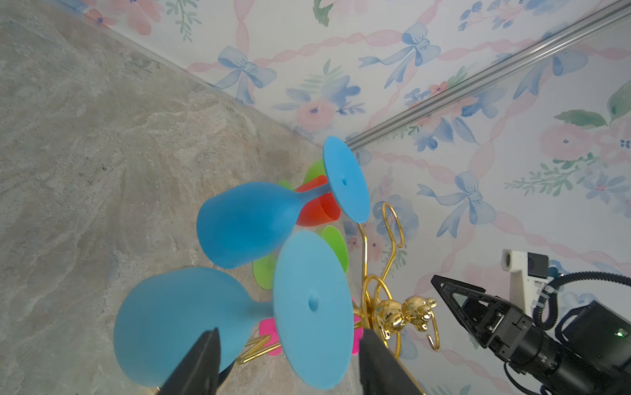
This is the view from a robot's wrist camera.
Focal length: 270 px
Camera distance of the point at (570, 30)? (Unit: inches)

27.9

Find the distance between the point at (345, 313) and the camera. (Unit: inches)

6.8

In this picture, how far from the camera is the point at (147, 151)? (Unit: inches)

16.0

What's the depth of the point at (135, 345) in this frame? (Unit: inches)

7.2

